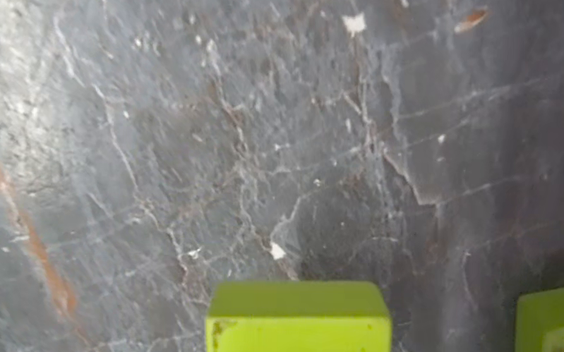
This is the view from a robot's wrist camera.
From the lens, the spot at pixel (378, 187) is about 115 millimetres away.
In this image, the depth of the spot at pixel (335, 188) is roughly 115 millimetres.
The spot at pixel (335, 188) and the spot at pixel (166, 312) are 54 millimetres apart.
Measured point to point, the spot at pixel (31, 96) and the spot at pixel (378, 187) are 81 millimetres apart.
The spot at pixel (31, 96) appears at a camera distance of 106 millimetres.
